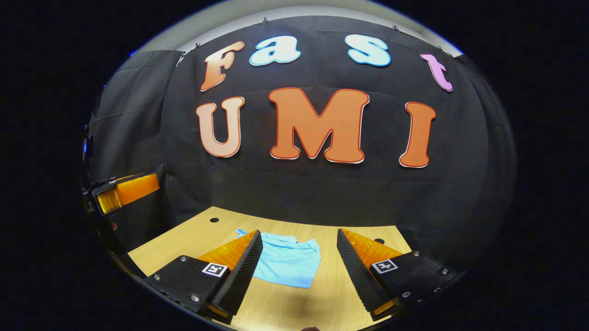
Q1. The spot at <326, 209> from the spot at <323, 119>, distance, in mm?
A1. approx 440 mm

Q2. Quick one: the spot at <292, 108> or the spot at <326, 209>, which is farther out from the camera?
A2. The spot at <326, 209>.

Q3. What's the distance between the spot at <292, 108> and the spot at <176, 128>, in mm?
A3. Close to 623 mm.

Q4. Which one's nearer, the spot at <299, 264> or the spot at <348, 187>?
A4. The spot at <299, 264> is closer to the camera.

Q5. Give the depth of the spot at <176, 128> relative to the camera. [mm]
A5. Its depth is about 560 mm.

